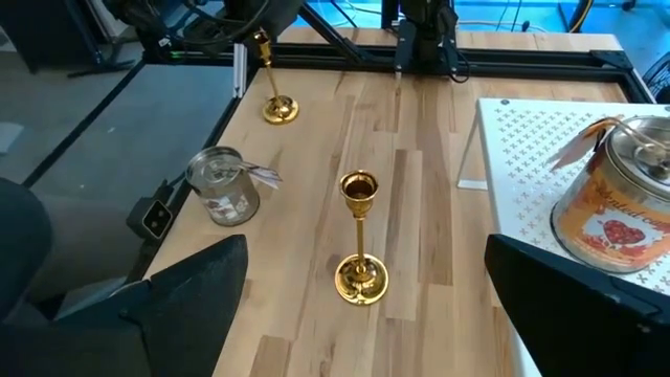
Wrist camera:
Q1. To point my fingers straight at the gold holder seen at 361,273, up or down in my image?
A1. down

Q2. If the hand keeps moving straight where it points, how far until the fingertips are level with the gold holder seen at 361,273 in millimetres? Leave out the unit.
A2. 264

